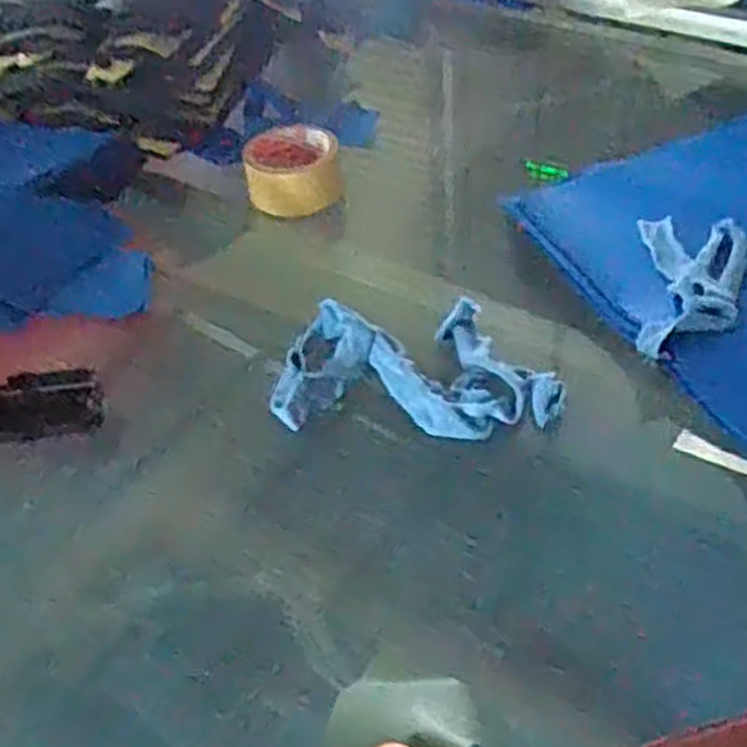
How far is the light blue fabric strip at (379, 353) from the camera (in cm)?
68.0
